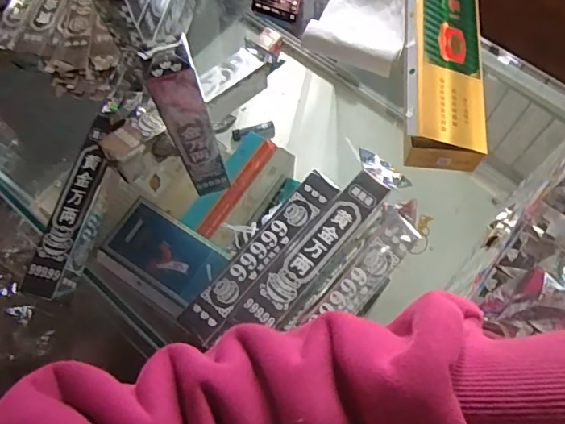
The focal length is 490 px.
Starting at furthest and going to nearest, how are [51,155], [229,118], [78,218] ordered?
[51,155] > [229,118] > [78,218]

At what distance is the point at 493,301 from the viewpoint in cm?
31.2

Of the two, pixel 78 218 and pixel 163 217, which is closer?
pixel 78 218

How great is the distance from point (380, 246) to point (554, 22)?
1220 mm

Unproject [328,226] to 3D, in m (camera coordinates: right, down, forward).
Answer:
(0.050, 0.015, 0.534)

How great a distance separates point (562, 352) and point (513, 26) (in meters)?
1.452

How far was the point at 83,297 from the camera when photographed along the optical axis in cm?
130.3

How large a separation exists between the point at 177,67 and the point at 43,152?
821 mm

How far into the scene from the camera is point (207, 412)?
23.2 centimetres

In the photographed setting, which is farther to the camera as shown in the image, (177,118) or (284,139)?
(284,139)

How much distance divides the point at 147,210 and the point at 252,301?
0.949 ft

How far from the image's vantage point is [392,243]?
520 mm

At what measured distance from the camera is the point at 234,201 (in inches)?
29.43

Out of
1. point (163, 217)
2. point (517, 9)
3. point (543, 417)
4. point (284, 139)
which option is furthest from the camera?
point (517, 9)

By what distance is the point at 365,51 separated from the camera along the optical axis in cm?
62.5

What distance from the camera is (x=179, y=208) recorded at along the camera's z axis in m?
0.763

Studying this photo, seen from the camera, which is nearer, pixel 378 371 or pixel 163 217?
pixel 378 371

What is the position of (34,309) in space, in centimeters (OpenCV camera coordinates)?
(-63.1, 24.9, 123.8)

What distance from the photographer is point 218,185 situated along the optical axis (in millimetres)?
586

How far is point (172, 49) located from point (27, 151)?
2.550 ft

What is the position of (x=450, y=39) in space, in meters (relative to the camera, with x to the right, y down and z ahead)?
(0.207, -0.212, 0.598)

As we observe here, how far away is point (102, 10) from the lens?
53.6 cm

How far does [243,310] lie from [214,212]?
264mm
